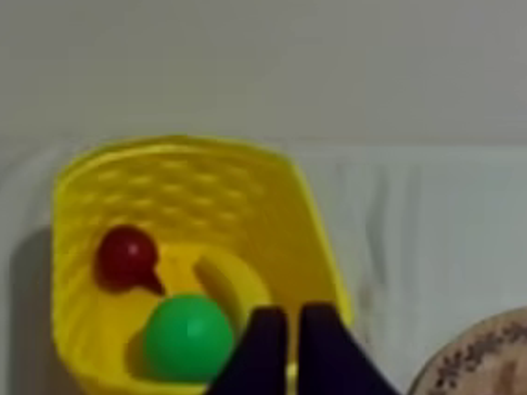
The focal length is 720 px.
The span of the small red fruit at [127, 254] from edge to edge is 1.9 in.
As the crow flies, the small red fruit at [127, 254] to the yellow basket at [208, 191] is 3.5 in.
